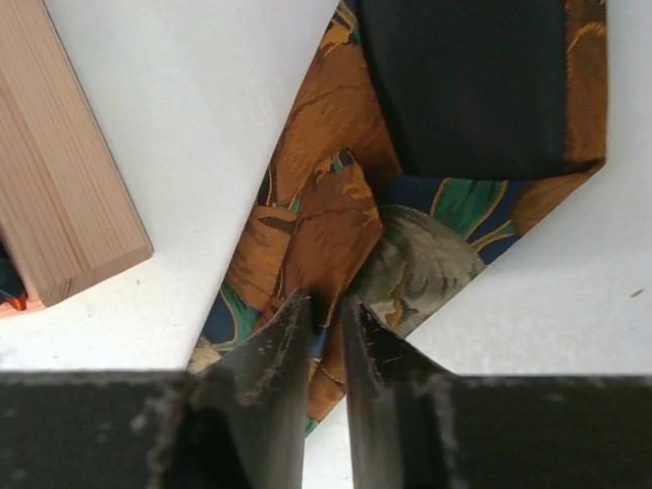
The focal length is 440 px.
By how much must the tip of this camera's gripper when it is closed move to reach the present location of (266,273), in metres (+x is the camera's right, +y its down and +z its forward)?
(-0.022, -0.007, 0.018)

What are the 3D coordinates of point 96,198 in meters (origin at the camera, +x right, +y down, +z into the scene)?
(-0.096, -0.019, 0.183)

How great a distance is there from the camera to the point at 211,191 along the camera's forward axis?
172mm

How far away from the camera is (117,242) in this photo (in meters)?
0.187

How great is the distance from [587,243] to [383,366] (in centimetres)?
7.2

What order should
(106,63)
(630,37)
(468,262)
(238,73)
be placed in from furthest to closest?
1. (106,63)
2. (238,73)
3. (468,262)
4. (630,37)

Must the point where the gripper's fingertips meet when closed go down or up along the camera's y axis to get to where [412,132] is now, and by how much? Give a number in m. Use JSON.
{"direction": "up", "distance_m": 0.049}

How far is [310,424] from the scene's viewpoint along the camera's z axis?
0.182 m

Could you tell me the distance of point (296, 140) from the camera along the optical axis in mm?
137

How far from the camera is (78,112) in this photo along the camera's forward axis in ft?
0.599

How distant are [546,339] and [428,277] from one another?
1.55 inches

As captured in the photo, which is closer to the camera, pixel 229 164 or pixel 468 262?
pixel 468 262

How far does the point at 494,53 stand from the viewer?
0.344 feet

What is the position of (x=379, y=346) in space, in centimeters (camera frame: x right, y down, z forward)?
(1.1, 2.2, 9.3)

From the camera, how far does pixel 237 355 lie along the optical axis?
0.296ft

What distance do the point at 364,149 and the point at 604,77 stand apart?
0.061 metres

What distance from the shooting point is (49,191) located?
0.168 meters

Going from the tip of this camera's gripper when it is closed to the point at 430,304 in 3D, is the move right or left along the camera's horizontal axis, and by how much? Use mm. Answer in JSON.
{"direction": "right", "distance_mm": 34}

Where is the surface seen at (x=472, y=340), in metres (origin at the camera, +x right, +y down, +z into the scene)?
(0.048, 0.031, 0.142)

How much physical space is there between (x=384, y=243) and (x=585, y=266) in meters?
0.056

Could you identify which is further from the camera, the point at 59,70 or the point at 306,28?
the point at 59,70

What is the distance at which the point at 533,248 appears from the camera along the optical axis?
0.404 feet

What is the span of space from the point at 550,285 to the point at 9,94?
0.198 meters

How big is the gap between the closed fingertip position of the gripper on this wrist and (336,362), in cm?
2.5

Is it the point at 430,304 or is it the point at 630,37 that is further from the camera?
the point at 430,304

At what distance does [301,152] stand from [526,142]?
6.5cm

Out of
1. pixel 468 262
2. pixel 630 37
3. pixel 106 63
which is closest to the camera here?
pixel 630 37
